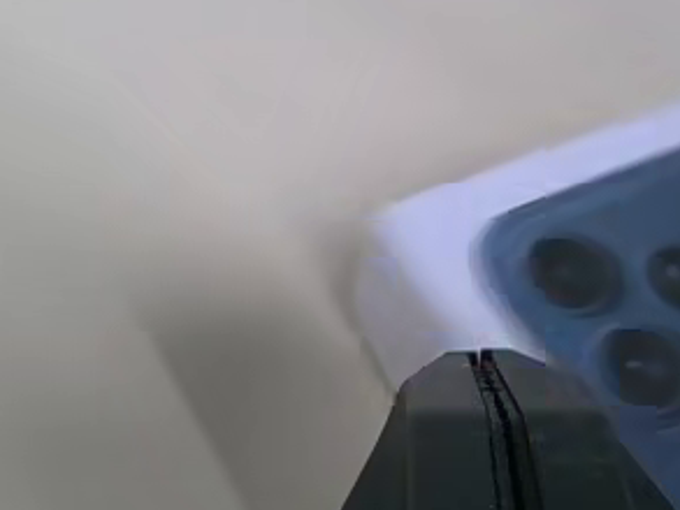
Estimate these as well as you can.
pixel (476, 365) z-depth (m): 0.092
real distance pixel (391, 432) to pixel (476, 365) (m): 0.016
pixel (367, 314)–pixel (165, 244) distance (m): 0.039
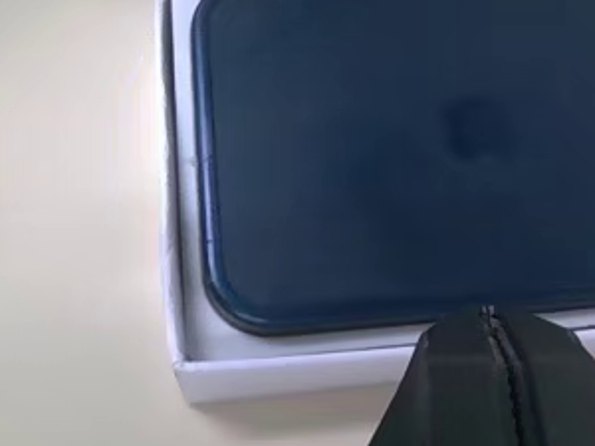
pixel (419, 219) z-depth (m): 0.151
real distance pixel (211, 357) to pixel (544, 411) (m): 0.088
pixel (268, 369)–pixel (338, 276) distance (m): 0.021
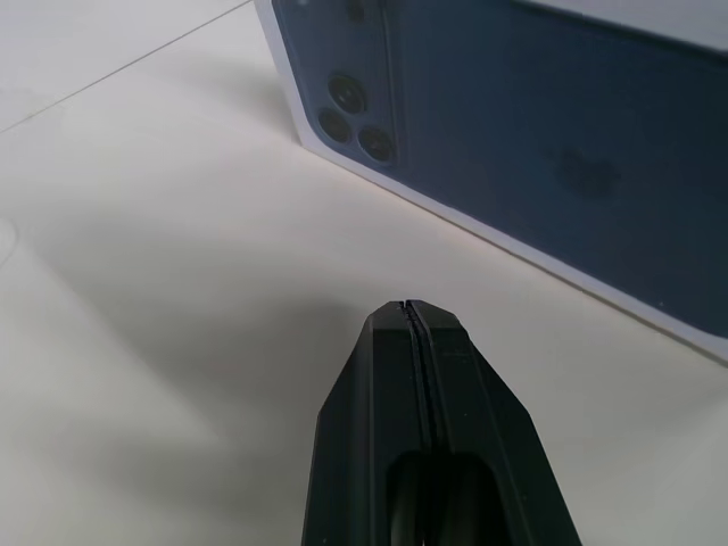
pixel (101, 375) z-depth (m): 0.128
real distance pixel (101, 375) to pixel (380, 389) (m): 0.101
pixel (375, 348)–pixel (370, 58) distance (m): 0.084
